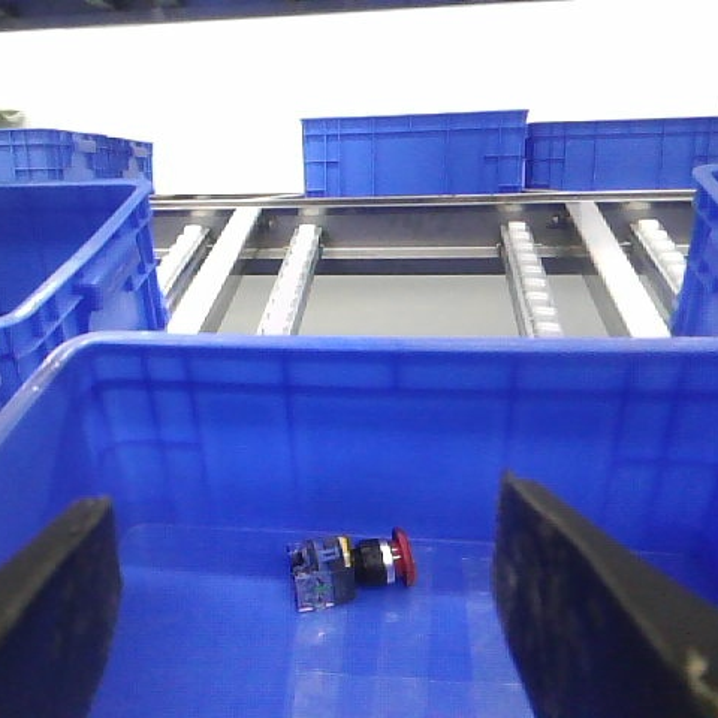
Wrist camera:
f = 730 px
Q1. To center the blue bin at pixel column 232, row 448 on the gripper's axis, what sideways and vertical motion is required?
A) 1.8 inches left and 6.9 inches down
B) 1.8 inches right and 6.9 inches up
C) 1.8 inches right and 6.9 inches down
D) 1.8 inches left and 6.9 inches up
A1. A

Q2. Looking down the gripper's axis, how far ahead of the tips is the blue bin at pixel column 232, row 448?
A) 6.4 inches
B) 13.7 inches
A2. B

